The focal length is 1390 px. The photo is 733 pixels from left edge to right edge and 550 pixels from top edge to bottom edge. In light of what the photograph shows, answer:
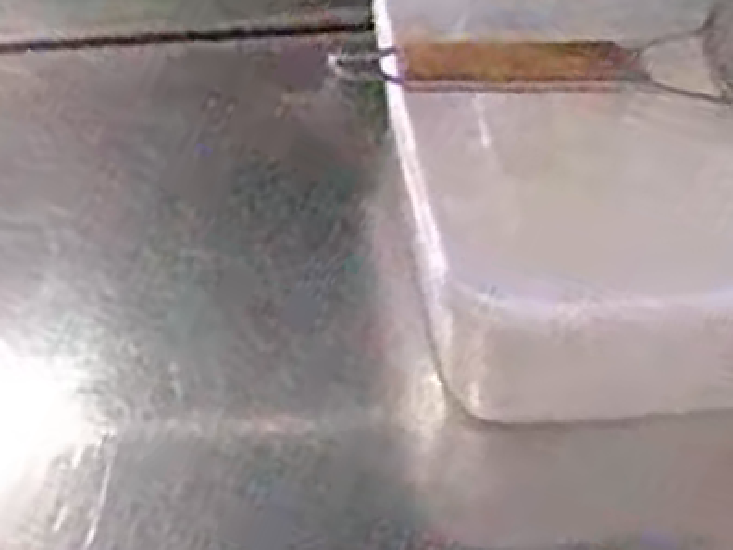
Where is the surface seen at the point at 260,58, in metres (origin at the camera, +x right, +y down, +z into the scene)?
(-0.063, -0.128, 0.833)

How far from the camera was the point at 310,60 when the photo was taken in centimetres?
82.6

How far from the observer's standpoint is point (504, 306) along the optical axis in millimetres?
595

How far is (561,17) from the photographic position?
800 mm

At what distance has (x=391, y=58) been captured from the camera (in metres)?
0.68

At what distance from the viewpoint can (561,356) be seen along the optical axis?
0.61 meters

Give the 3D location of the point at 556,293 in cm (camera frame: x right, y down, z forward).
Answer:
(8.2, 0.8, 59.6)

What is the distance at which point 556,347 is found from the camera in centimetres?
60.2

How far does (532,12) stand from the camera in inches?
31.56

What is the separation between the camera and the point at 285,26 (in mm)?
854

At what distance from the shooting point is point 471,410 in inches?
25.29
